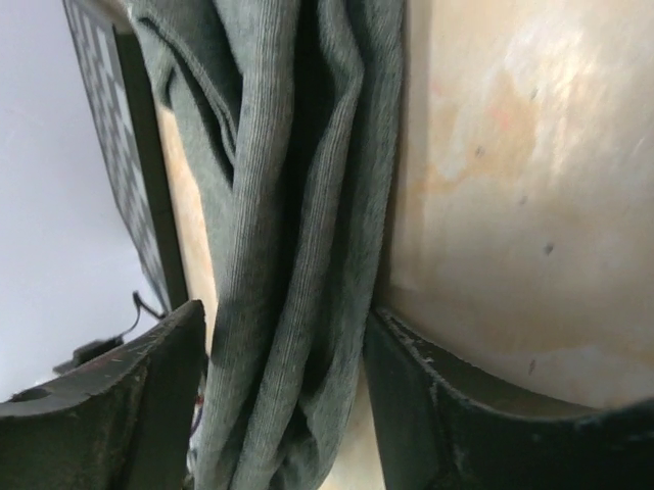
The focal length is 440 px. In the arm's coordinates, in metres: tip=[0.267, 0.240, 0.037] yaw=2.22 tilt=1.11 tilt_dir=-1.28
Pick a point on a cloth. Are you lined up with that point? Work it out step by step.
Cloth: pixel (275, 71)
Spot straight below the gripper: (283, 308)
Offset right in the image ~ 0.001 m
Offset up in the image ~ 0.076 m
Image right, in the arm's axes = (cos(yaw), sin(yaw)) = (cos(2.22), sin(2.22)) = (-0.605, 0.797)
Image up, in the arm's axes = (-sin(yaw), cos(yaw)) = (-0.797, -0.605)
Move = offset right * image right + offset up * image up = 0.001 * (-0.605, 0.797) + 0.076 * (-0.797, -0.605) = (-0.061, -0.045) m
New position = tip + move = (0.267, 0.240) + (-0.061, -0.045) = (0.206, 0.195) m
Length of the move = sqrt((-0.061)**2 + (-0.045)**2) = 0.076 m
Lined up (within 0.02 m)? 0.076 >= 0.02, so no
